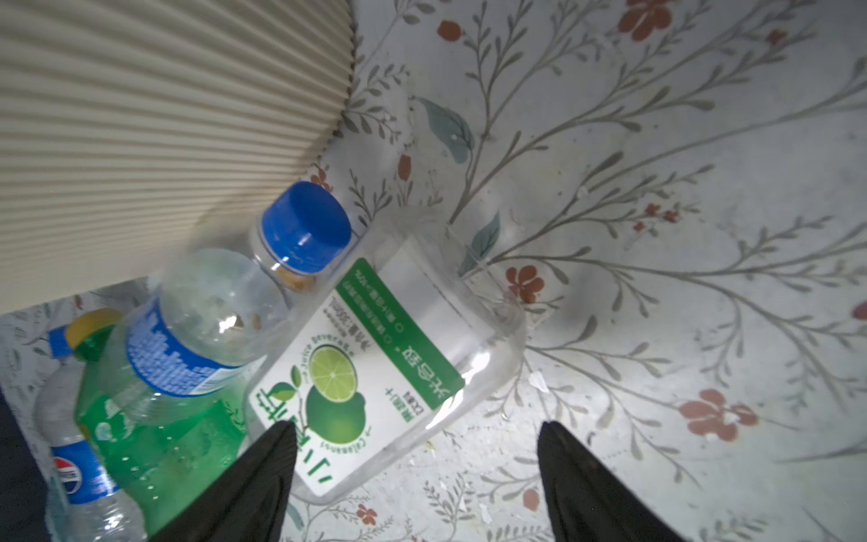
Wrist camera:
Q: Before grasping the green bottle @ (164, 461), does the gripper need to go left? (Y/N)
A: Y.
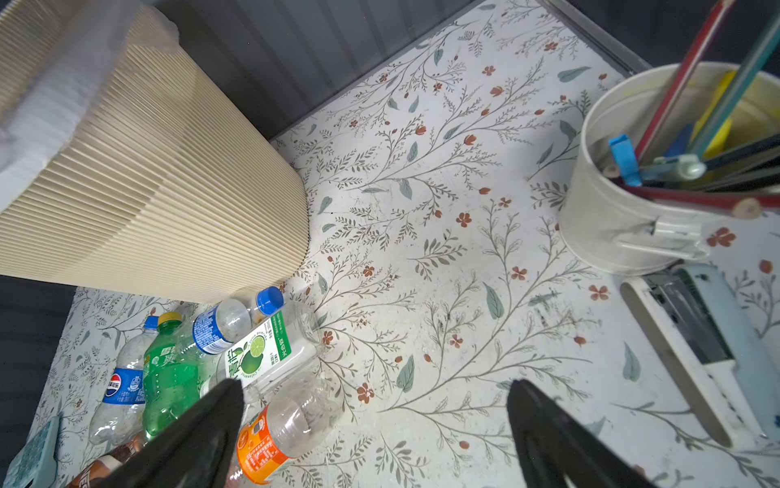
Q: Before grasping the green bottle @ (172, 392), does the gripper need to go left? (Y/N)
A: Y.
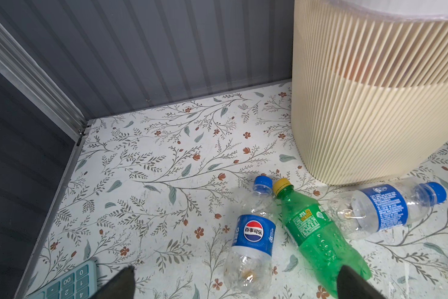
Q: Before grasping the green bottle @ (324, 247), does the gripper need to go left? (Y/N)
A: N.
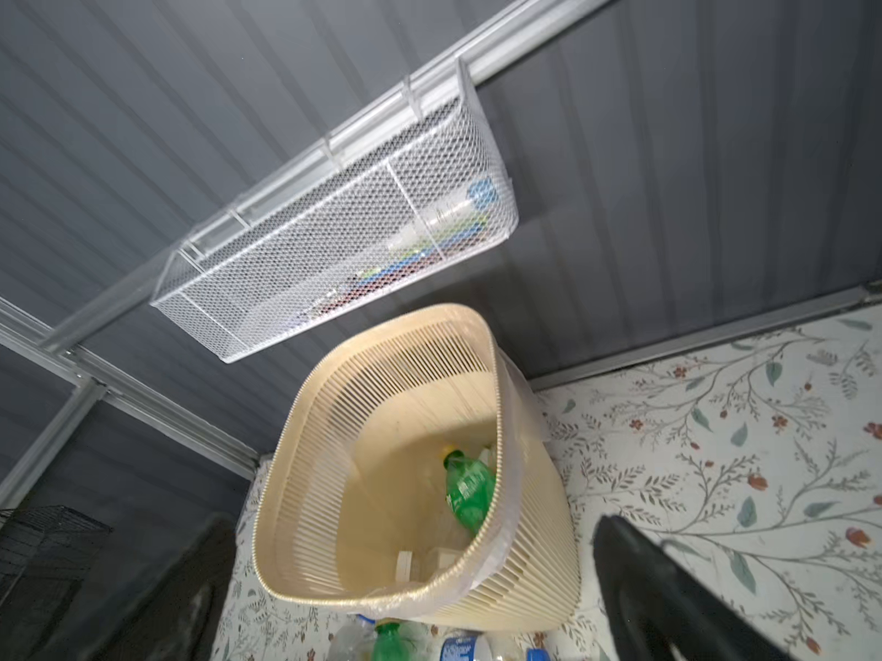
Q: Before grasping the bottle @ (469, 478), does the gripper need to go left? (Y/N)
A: N.
